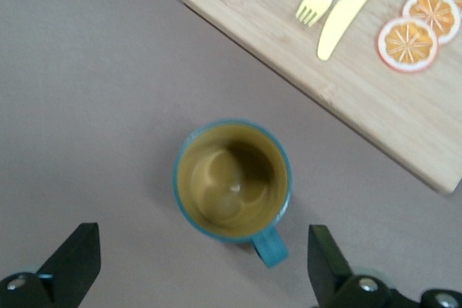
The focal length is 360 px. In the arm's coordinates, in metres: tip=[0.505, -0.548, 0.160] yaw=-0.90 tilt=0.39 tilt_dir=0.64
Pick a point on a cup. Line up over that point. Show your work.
Cup: pixel (232, 179)
Going straight down, the gripper lands at: (214, 233)
Error right in the image ≈ 0.017 m
Error up in the image ≈ 0.048 m
Image right, in the arm's axes = (cos(yaw), sin(yaw)) = (cos(-0.90), sin(-0.90)) = (0.622, -0.783)
Image up, in the arm's axes = (-sin(yaw), cos(yaw)) = (0.783, 0.622)
Move = error right × image right + error up × image up = 0.017 × (0.622, -0.783) + 0.048 × (0.783, 0.622) = (0.048, 0.017) m
New position = tip + move = (0.505, -0.548) + (0.048, 0.017) = (0.553, -0.531) m
Distance to move = √(0.048² + 0.017²) = 0.051 m
Lined up before the move (within 0.02 m)? 0.051 ≥ 0.02, so no
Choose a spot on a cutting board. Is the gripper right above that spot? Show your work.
Cutting board: pixel (430, 118)
Going straight down, the gripper lands at: (214, 233)
Error right in the image ≈ 0.208 m
Error up in the image ≈ 0.099 m
Image right, in the arm's axes = (cos(yaw), sin(yaw)) = (cos(-0.90), sin(-0.90)) = (0.622, -0.783)
Image up, in the arm's axes = (-sin(yaw), cos(yaw)) = (0.783, 0.622)
Move = error right × image right + error up × image up = 0.208 × (0.622, -0.783) + 0.099 × (0.783, 0.622) = (0.207, -0.101) m
New position = tip + move = (0.505, -0.548) + (0.207, -0.101) = (0.712, -0.649) m
Distance to move = √(0.207² + (-0.101)²) = 0.230 m
Lined up (within 0.02 m)? 0.230 ≥ 0.02, so no
